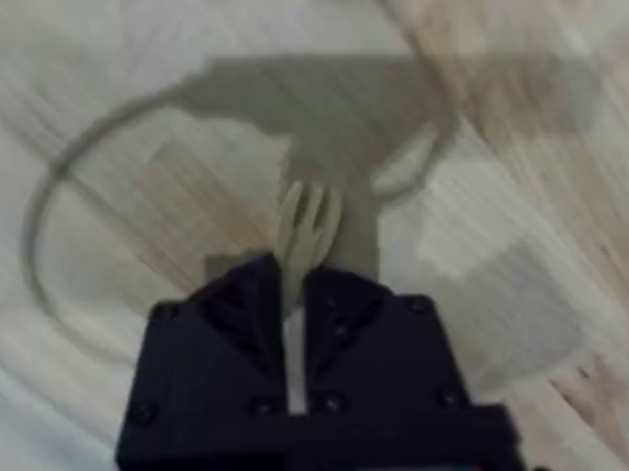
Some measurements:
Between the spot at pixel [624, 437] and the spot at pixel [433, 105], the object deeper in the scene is the spot at pixel [624, 437].
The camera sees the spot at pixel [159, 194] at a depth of 19.0 cm.
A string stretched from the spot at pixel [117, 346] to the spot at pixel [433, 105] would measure 17.0 cm.
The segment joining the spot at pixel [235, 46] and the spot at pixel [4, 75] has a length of 8.6 cm.
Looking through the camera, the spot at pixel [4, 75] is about 17.1 cm away.
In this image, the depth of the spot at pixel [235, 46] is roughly 17.4 cm.
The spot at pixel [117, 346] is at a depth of 21.2 cm.
